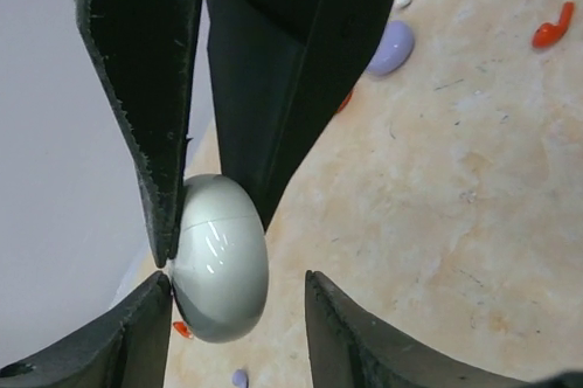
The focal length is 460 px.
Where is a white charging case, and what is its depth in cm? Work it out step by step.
Pixel: (222, 256)
Edges: (217, 174), (217, 343)
Size in the image = 343 - 174 = 169 px
Actual size ≈ 4.8 cm
Distance = focal length * actual size / size in the image = 460 * 4.8 / 169 = 13.1 cm
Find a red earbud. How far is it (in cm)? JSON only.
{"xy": [553, 29], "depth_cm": 29.6}
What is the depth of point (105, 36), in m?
0.082
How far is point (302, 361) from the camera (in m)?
0.379
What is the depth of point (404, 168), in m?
0.363
